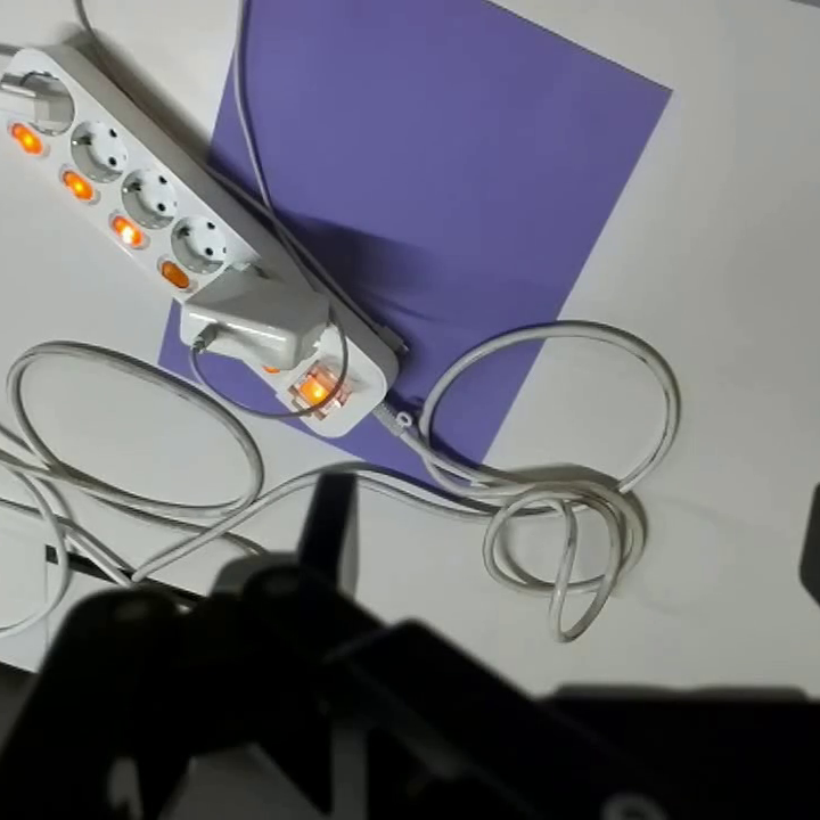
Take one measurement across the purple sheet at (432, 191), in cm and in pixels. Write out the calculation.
True span ≈ 24.3 cm
Opposite edges: (247, 100), (583, 266)
Apparent span = √((583 - 247)² + (266 - 100)²) = 375 px
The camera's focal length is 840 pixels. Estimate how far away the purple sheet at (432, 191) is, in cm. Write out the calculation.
Depth = focal length × true span / apparent span = 840 × 24.3 / 375 = 54.4 cm
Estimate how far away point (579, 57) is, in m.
0.492
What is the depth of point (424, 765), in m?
0.084
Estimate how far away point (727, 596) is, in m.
0.644
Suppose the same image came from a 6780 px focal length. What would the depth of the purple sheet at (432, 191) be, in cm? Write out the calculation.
Depth = focal length × true span / apparent span = 6780 × 24.3 / 375 = 439.3 cm
